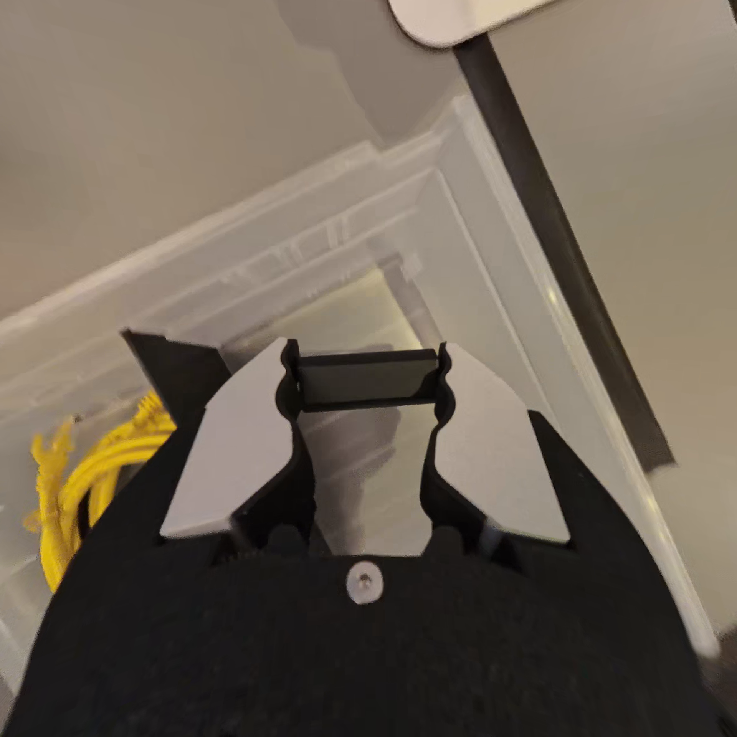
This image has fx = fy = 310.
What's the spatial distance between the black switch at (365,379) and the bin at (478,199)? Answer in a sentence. distance from the black switch at (365,379) to the bin at (478,199) is roughly 7.5 centimetres
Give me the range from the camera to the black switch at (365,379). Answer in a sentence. The camera sees the black switch at (365,379) at a depth of 11.2 centimetres.
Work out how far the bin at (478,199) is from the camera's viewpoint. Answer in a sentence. The range from the camera to the bin at (478,199) is 10.9 centimetres.
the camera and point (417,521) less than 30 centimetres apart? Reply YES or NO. YES.
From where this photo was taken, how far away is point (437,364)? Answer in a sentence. Point (437,364) appears at a camera distance of 11.2 centimetres.
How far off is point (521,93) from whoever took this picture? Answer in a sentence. The z-distance from the camera to point (521,93) is 19.8 centimetres.
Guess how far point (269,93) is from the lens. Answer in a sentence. Relative to the camera, point (269,93) sits at a depth of 18.8 centimetres.
